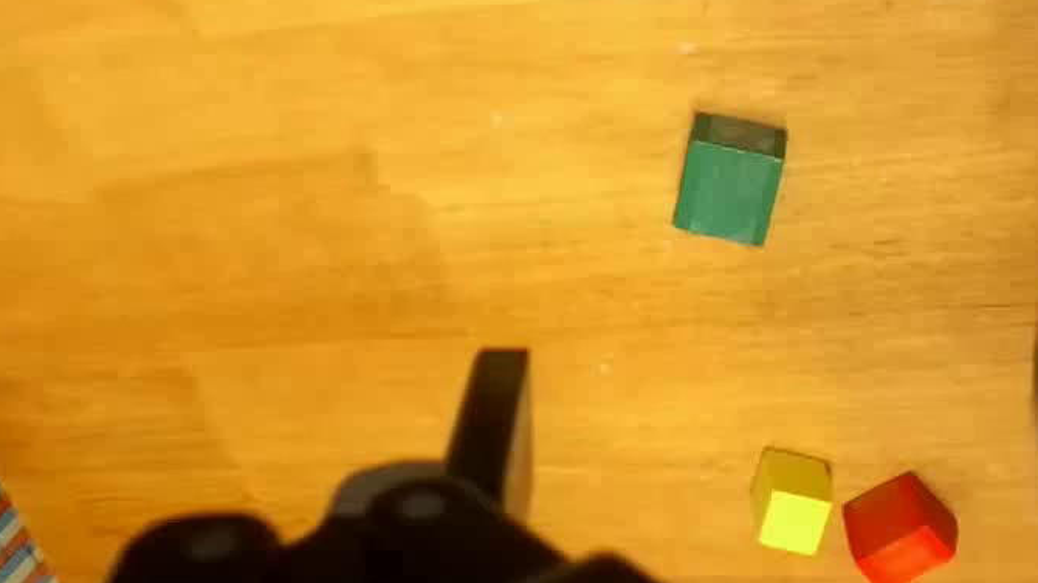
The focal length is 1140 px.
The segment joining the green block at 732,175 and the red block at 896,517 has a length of one hundred eighty-eight millimetres.
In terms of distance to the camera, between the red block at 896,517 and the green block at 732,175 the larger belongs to the red block.
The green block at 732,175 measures thirty-six millimetres across.
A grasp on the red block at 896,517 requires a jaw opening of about forty-eight millimetres.
